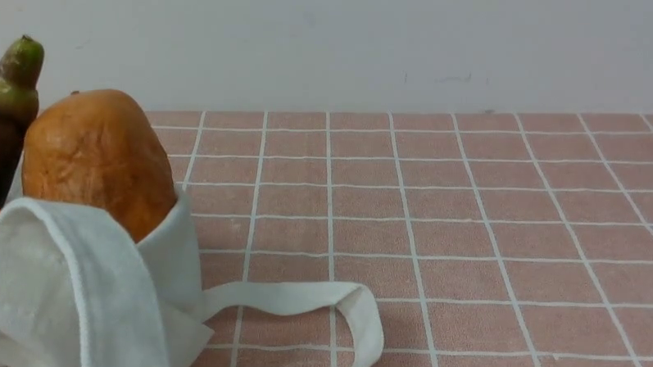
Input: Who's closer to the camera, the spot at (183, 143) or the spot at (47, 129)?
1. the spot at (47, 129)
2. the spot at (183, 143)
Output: 1.
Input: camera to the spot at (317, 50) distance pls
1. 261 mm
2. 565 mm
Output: 2.
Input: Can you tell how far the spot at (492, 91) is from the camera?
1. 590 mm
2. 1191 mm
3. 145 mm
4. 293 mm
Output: 1.
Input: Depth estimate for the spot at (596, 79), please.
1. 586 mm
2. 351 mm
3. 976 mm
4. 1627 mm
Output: 1.
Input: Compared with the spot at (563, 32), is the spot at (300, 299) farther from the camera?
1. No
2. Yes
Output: 1.
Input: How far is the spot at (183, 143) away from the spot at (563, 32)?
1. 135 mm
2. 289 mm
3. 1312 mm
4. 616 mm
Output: 2.
